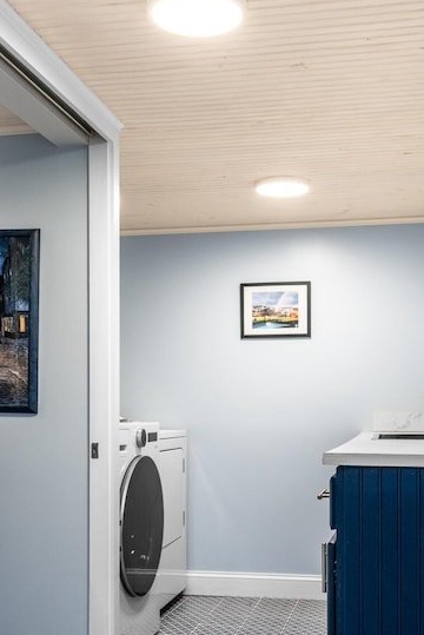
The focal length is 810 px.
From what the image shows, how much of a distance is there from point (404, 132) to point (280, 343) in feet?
5.49

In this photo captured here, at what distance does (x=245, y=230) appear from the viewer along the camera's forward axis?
15.6 feet

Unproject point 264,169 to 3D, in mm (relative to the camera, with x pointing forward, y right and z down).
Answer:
(3769, 240, -668)

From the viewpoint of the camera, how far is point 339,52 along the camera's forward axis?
2.58 metres

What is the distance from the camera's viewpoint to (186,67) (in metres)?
2.69

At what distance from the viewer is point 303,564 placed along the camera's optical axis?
447cm

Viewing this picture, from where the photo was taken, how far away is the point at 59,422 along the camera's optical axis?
117 inches

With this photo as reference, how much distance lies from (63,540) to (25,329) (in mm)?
795

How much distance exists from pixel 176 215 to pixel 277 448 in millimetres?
1422

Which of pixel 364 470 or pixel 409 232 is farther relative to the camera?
pixel 409 232

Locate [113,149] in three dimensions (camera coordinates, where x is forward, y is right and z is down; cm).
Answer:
(308, -36, -61)

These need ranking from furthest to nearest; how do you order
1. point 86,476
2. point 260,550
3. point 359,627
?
point 260,550
point 86,476
point 359,627

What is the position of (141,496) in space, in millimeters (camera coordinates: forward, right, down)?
(3459, -304, 776)

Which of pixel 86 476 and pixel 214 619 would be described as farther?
pixel 214 619

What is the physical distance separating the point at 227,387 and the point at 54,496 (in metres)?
1.87

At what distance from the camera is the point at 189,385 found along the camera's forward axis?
15.5ft

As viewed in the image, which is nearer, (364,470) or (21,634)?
(364,470)

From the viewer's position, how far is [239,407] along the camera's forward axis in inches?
183

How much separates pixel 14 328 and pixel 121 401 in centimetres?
186

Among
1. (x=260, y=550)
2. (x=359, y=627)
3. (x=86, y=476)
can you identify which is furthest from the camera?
(x=260, y=550)

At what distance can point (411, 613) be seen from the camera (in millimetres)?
1847

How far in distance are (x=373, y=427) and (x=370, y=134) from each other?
1795mm

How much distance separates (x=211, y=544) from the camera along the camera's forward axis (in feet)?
15.0
